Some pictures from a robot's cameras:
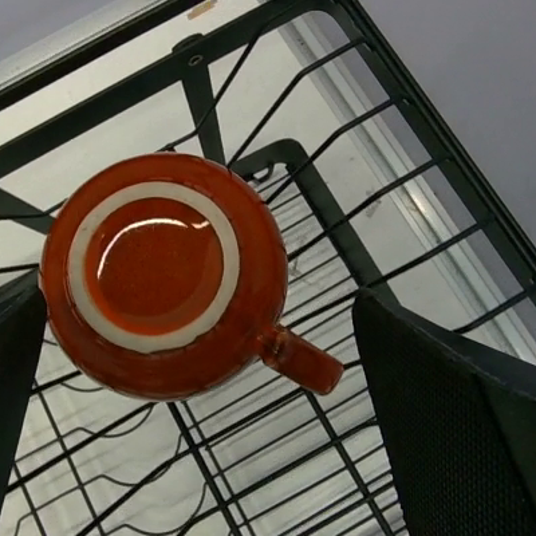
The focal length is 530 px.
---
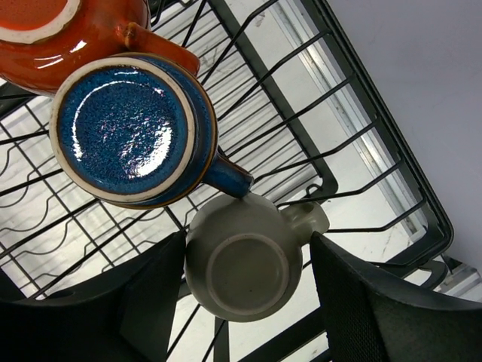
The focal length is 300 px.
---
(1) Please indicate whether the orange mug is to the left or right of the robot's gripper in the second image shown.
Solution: left
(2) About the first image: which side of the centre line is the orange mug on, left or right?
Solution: left
